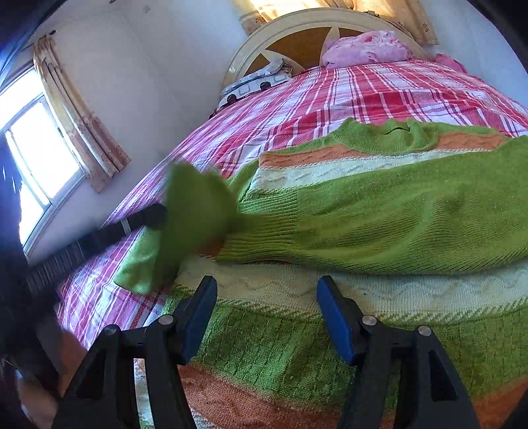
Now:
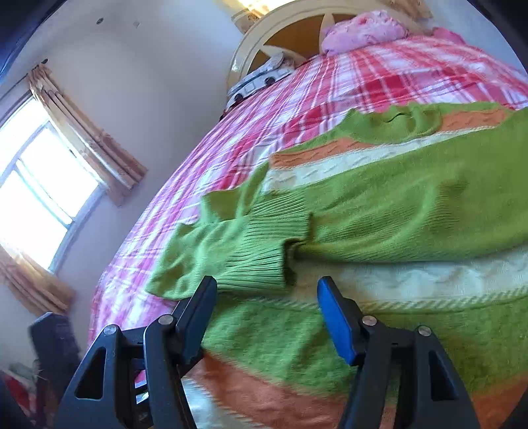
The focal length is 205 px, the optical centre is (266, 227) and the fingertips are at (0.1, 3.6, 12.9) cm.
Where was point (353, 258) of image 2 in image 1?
[348, 267]
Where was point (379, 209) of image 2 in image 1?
[377, 219]
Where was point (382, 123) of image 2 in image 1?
[379, 135]
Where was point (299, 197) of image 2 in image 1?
[291, 199]
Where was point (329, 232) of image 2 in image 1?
[324, 238]
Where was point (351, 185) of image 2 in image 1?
[348, 192]
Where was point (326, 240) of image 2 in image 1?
[321, 246]
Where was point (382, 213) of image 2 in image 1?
[380, 223]
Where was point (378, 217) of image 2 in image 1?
[376, 227]
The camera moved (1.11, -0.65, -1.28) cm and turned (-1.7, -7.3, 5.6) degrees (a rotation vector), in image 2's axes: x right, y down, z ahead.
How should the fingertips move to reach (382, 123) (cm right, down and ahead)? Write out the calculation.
Same point in image 1: (379, 135)
Lens distortion: too large to triangulate
Depth by eye ≈ 19.1 cm
Right of the camera ≈ 13.8 cm
Down from the camera ≈ -12.4 cm
Offset = (right, down, depth) - fingertips = (13.8, -12.4, 19.1) - (0.1, 3.6, 12.9) = (13.7, -16.0, 6.2) cm
Between the fingers? no
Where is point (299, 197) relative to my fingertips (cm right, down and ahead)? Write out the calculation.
Same point in image 1: (291, 199)
Lens distortion: small
With the camera's turn undone = (291, 199) rotated by (1.7, 7.3, -5.6) degrees = (315, 188)
Parallax in x = 315 - 299 = 16 px
Pixels from centre = 315 - 266 = 49 px
Depth = (focal length × move right - pixels from centre × move ahead) / parallax = (205 × 1.11 - 49 × (-1.28)) / 16 = (227.55 - (-62.72)) / 16 = 290.27 / 16 = 18.1 cm
Right of the camera = (x - centre x) × depth / focal length = (299 - 266) × 18.1 / 205 = 2.9 cm
Down from the camera = (y - centre y) × depth / focal length = (197 - 227) × 18.1 / 205 = -2.6 cm
Offset = (right, down, depth) - fingertips = (2.9, -2.6, 18.1) - (0.1, 3.6, 12.9) = (2.8, -6.2, 5.2) cm
Between the fingers? no
